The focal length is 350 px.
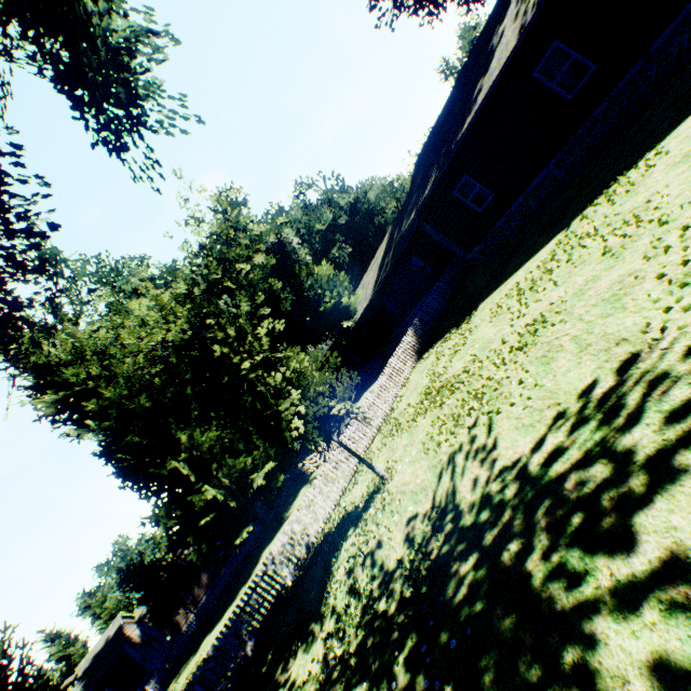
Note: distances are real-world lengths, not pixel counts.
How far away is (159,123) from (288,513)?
80.4 ft

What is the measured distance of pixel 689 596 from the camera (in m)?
2.49

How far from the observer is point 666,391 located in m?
3.74

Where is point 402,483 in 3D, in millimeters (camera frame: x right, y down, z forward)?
(1468, 3564, 8945)

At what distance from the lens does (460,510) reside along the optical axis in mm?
6230

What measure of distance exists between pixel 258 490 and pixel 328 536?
15907 millimetres

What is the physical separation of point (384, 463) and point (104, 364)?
25308mm

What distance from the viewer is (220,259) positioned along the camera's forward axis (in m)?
29.3

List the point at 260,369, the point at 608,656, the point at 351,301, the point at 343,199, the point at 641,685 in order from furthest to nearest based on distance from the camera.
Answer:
the point at 343,199, the point at 351,301, the point at 260,369, the point at 608,656, the point at 641,685

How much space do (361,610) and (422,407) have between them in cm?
605

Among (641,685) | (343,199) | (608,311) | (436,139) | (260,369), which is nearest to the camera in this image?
(641,685)

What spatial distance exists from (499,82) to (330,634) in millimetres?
17751

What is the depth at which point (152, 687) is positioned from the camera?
2377cm

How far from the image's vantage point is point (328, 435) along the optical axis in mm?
10195

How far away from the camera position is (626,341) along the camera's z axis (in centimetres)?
488

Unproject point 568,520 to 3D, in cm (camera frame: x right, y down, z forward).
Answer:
(250, 196, 387)

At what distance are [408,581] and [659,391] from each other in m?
5.05

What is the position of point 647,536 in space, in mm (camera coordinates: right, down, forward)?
(2625, 1658, 3006)

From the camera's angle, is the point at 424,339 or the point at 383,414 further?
the point at 424,339

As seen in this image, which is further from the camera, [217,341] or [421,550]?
[217,341]

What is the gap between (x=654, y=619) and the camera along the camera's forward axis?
8.50ft

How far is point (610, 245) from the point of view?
23.0 ft

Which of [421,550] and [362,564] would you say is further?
[362,564]
